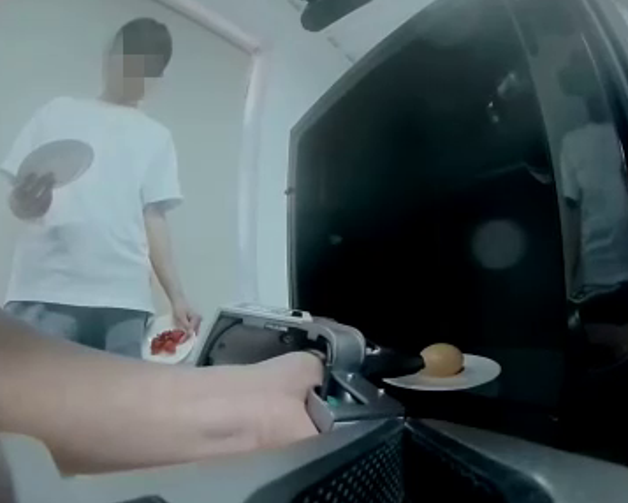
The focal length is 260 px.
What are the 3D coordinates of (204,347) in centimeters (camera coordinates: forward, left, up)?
(17.3, 7.4, -6.0)

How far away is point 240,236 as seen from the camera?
64.13 inches

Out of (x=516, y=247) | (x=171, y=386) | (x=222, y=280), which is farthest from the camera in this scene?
(x=222, y=280)

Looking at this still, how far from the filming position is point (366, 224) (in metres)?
0.419

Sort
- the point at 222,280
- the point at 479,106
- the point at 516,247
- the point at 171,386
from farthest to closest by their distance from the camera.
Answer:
the point at 222,280 → the point at 516,247 → the point at 479,106 → the point at 171,386

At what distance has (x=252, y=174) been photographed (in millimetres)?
1631

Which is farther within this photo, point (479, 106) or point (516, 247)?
point (516, 247)

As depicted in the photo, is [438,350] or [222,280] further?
[222,280]

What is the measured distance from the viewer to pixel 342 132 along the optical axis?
342 millimetres

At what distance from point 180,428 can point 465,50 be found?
0.332 metres

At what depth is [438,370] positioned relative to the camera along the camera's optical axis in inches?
9.60

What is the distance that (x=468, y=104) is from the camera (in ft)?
0.755

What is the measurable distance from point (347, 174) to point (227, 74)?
1.768 metres

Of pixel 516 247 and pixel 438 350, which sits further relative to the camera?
pixel 516 247

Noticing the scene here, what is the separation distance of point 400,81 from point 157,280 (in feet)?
2.519

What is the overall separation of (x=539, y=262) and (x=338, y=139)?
13.72 inches

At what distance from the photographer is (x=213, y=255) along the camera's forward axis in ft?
4.899

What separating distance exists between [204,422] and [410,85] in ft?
1.050

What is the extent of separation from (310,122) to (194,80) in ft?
5.240

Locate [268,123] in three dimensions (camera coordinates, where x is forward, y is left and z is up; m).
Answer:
(1.709, 0.317, 0.802)

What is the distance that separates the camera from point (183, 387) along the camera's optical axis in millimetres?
128

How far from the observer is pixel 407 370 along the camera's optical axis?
0.214 meters

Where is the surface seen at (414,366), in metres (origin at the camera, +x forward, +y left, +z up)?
(0.218, -0.088, -0.107)
